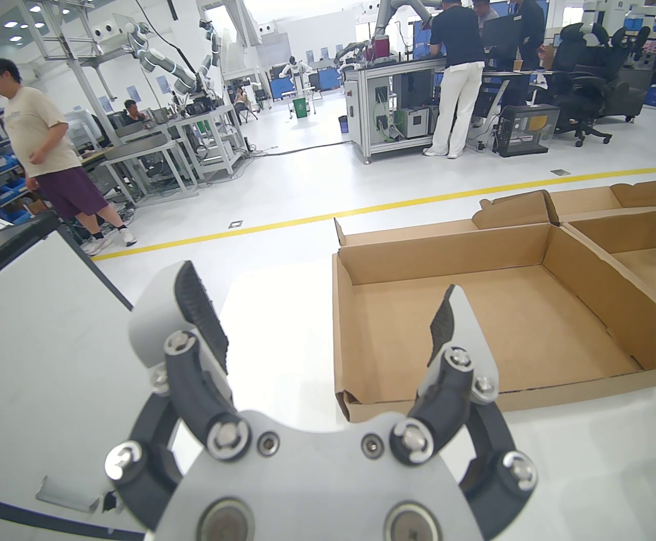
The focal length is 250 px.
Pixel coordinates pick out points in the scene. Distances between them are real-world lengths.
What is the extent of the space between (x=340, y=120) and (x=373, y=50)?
166.0 cm

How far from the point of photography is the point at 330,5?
4.16 metres

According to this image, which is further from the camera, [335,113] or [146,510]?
[335,113]

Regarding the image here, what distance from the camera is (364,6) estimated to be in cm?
388.1

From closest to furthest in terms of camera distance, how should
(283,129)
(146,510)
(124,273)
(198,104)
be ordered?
(146,510) < (124,273) < (198,104) < (283,129)

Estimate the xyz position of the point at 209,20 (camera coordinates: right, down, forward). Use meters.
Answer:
(-1.575, -3.622, 3.209)

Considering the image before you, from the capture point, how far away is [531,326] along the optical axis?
0.938 feet

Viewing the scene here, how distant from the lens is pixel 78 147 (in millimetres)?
2852

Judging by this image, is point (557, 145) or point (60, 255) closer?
point (60, 255)

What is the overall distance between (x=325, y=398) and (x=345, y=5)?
6.32 metres

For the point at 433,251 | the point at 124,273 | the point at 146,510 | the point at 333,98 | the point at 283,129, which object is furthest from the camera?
the point at 333,98

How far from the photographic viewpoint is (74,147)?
2.80 metres

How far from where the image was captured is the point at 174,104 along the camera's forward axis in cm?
343.0

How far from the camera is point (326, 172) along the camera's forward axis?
288.8 cm

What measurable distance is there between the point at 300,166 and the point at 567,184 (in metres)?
2.75

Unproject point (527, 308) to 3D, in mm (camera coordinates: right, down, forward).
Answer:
(269, 44, 306)

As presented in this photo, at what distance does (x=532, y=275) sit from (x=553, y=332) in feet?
0.34

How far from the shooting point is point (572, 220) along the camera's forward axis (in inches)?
13.09

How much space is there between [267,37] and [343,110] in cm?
227.2

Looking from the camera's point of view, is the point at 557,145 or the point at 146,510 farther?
the point at 557,145

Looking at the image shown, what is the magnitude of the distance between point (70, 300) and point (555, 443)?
0.69 metres

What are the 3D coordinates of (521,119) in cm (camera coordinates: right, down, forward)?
(200.0, -153.7, 227.2)

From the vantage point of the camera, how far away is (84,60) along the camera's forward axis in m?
2.83
